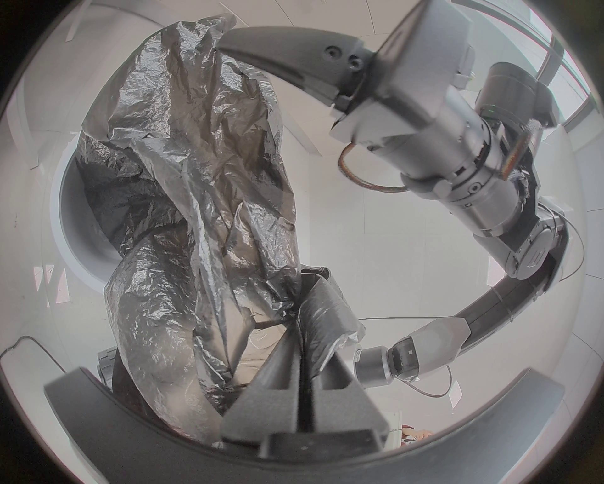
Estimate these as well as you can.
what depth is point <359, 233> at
~1.045 metres
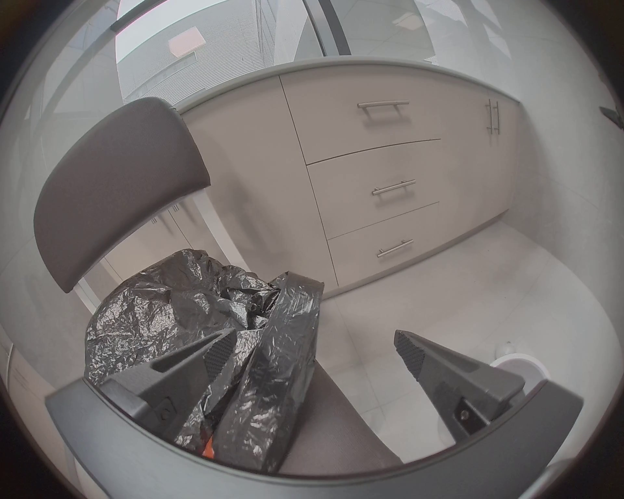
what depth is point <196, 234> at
~0.403 metres
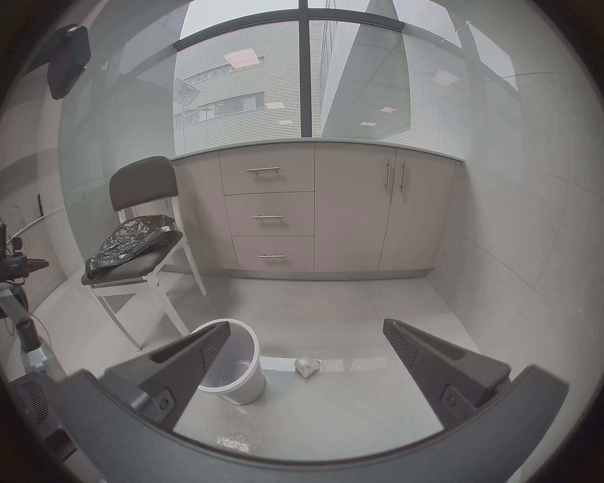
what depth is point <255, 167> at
~0.687 metres
